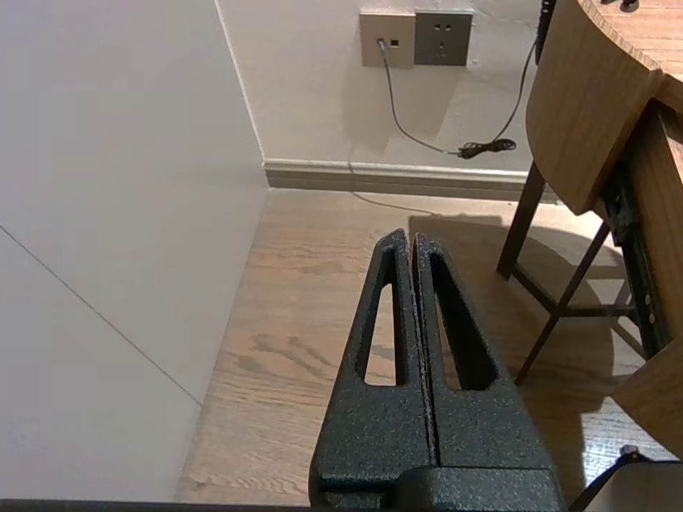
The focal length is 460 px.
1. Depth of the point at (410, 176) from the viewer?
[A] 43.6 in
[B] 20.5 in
[A] 43.6 in
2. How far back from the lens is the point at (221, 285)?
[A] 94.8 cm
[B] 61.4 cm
[A] 94.8 cm
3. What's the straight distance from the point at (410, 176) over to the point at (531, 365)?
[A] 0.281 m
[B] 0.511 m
[B] 0.511 m
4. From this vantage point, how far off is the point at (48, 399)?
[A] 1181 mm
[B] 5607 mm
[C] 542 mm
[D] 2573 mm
[C] 542 mm
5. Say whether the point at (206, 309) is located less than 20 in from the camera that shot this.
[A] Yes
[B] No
[B] No
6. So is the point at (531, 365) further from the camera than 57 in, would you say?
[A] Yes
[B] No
[B] No
